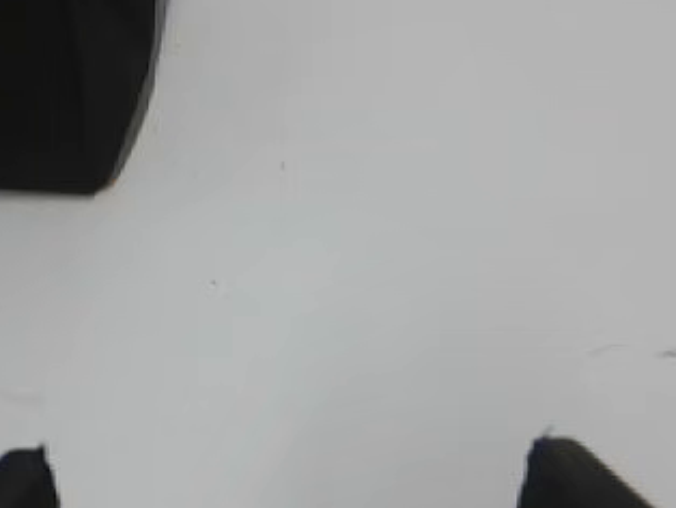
the point at column 18, row 369 camera depth	38 cm.
depth at the point at column 287, row 319	39 cm.
distance from the point at column 274, row 311 to the point at column 18, row 369	9 cm.
